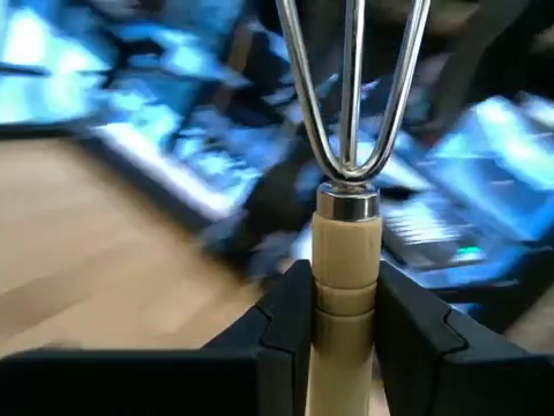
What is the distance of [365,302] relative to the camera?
89mm

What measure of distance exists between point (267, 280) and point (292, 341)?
56.6 cm

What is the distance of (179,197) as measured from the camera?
70.5 cm

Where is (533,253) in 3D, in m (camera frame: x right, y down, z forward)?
(0.342, 0.061, 0.470)

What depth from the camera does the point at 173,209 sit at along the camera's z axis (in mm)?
667

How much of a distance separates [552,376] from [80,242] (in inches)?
21.45

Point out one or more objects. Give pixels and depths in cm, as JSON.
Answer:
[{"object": "wooden-handled fork", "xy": [346, 272], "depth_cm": 8.9}]

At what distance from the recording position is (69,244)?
487 mm

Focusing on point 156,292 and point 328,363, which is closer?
point 328,363

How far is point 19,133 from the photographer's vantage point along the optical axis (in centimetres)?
61.8

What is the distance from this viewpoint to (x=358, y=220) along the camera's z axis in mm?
89

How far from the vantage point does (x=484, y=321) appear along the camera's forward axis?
0.500m

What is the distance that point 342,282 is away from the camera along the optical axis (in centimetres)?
8.9

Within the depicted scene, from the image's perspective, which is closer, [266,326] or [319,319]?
[266,326]

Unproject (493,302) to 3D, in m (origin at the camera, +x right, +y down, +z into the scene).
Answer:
(0.300, 0.130, 0.493)

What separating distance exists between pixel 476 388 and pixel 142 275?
1.668 ft

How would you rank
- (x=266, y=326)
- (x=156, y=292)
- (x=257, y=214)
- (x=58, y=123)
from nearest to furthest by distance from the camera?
(x=266, y=326) < (x=156, y=292) < (x=257, y=214) < (x=58, y=123)

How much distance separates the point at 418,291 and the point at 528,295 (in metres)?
0.506
